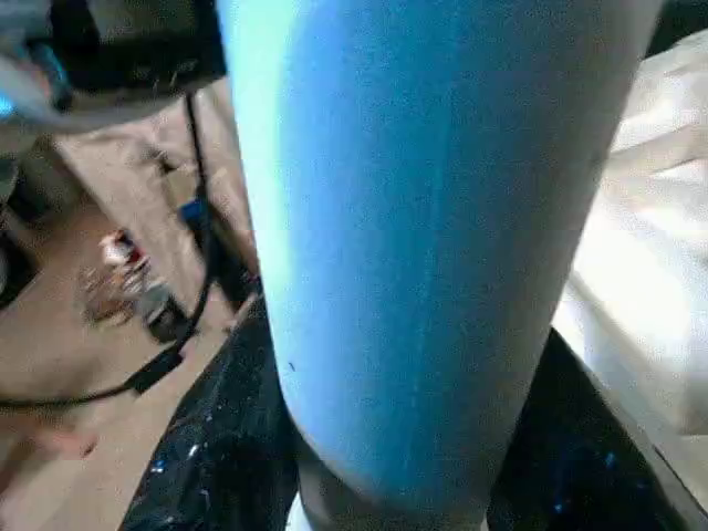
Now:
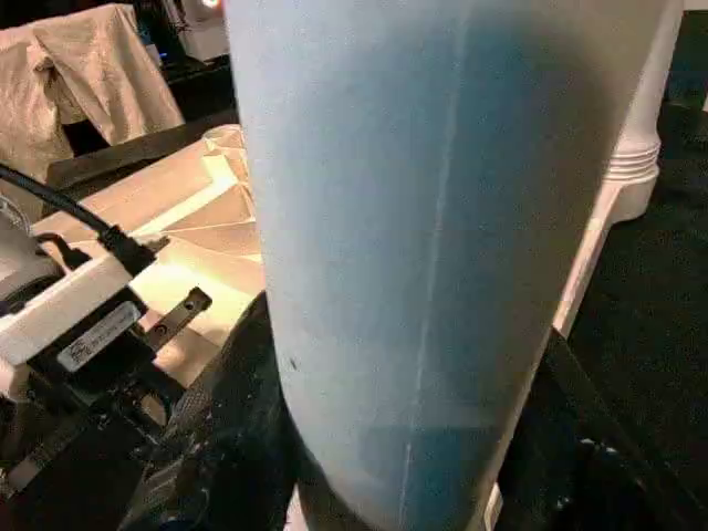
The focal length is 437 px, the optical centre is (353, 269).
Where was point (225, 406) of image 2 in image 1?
on the gripper
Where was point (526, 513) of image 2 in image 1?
on the gripper
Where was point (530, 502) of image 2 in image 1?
on the gripper
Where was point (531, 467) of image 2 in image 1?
on the gripper
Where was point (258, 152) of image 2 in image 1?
moved
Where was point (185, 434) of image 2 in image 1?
on the gripper
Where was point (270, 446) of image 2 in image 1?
on the gripper
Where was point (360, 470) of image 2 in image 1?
moved
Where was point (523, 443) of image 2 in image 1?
on the gripper
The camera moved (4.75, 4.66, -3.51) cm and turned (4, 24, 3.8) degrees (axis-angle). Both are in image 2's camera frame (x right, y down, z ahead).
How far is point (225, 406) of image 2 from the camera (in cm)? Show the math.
In image 1: it moves with the camera, so can't triangulate
Depth ≈ 6.7 cm
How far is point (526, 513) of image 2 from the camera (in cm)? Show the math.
In image 1: it moves with the camera, so can't triangulate
Depth ≈ 7.1 cm
